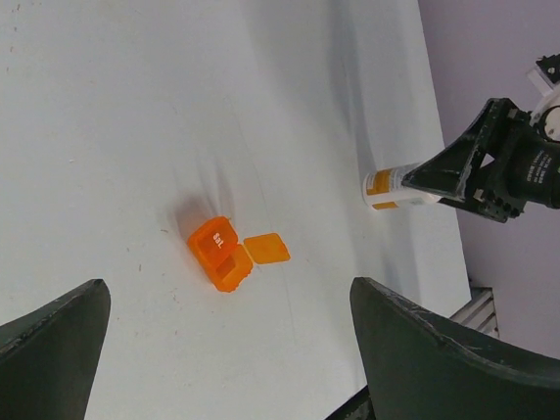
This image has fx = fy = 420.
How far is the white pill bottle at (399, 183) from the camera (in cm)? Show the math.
Physical size ~ 4.8 cm
Endpoints: (397, 167), (402, 205)
Size in the image = sqrt((402 - 397)**2 + (205 - 167)**2) = 38 px
Depth = focal length * physical size / size in the image = 420 * 4.8 / 38 = 53.1 cm
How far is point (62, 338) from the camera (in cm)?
10.9
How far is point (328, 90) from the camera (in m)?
0.505
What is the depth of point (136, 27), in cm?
34.7
